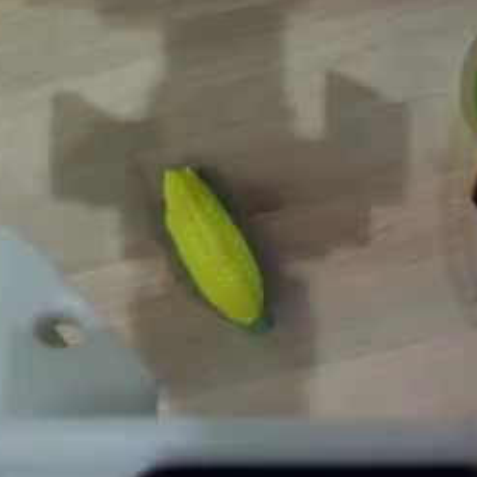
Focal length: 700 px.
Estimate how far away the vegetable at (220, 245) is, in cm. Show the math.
Actual span: about 3.4 cm
Edge pixels: (183, 265), (243, 234)
Span in pixels = sqrt((243 - 183)^2 + (265 - 234)^2) = 68 px
Distance = focal length * actual span / span in pixels = 700 * 3.4 / 68 = 35.0 cm
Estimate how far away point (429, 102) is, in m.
0.375
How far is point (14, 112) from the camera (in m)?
0.367
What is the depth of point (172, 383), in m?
0.369
